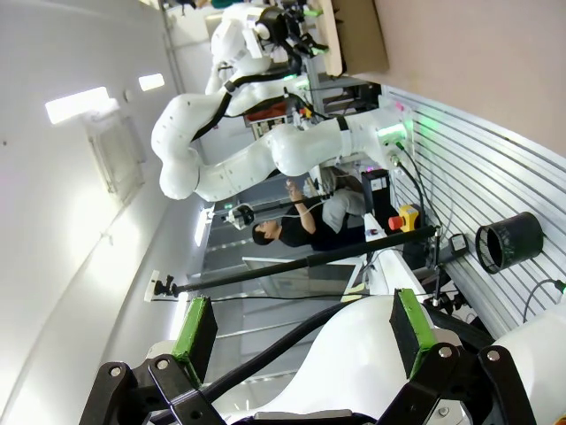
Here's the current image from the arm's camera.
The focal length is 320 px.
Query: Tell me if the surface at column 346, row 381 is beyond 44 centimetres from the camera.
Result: no
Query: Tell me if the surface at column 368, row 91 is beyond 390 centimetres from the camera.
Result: no
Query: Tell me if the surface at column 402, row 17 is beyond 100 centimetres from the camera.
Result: no
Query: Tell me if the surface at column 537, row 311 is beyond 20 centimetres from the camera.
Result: yes
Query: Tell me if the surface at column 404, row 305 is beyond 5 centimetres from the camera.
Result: yes
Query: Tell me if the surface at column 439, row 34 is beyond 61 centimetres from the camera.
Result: no
